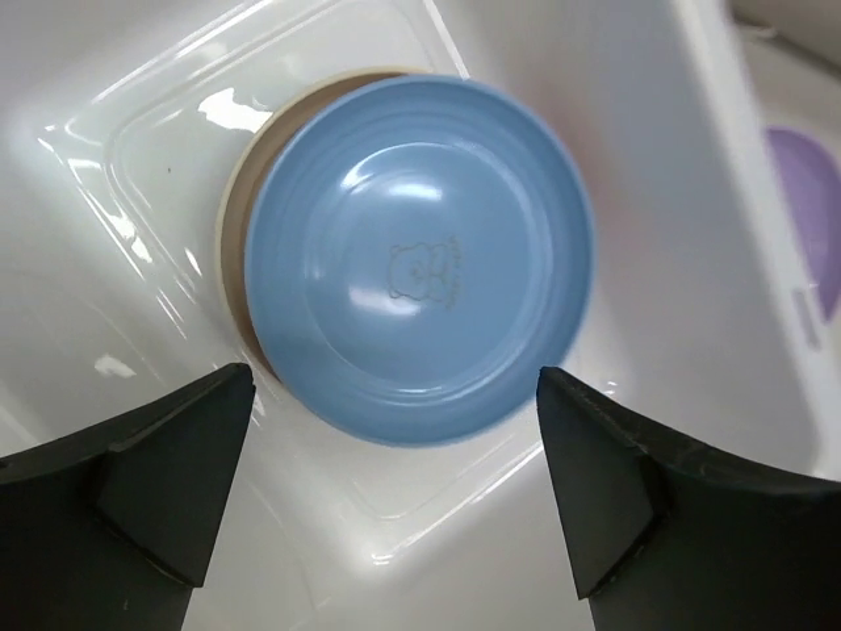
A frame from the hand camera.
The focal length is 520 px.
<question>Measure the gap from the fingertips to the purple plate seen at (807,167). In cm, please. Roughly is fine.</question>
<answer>45</answer>
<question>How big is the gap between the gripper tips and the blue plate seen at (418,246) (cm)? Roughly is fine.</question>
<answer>15</answer>
